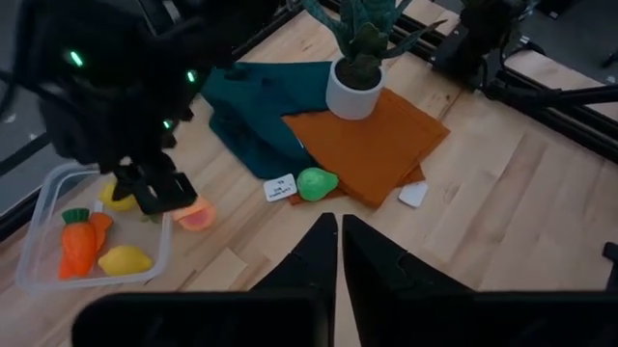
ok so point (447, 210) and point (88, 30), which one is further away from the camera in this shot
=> point (447, 210)
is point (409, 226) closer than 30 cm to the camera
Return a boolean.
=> False
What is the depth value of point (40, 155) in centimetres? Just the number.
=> 147.6
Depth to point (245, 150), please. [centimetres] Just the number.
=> 52.2
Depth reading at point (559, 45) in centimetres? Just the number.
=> 199.6
